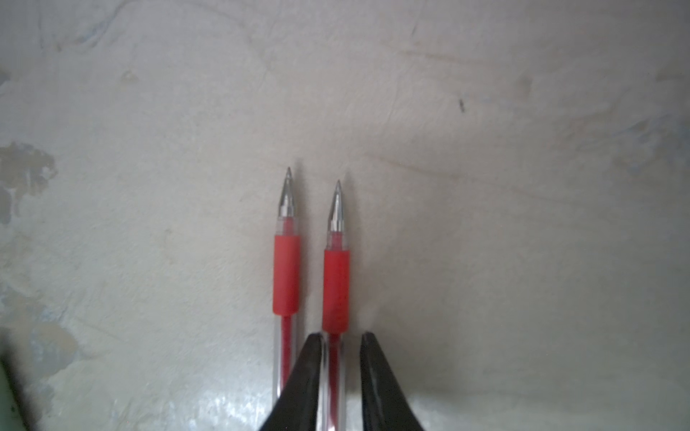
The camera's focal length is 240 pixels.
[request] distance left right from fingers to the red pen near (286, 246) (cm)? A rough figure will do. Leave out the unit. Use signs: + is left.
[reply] 2
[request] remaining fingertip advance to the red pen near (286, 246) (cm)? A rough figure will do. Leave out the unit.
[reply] 2
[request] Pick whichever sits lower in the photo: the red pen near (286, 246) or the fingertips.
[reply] the fingertips
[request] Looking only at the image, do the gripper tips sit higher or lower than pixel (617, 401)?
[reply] higher
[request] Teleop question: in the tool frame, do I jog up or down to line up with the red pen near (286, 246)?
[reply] up
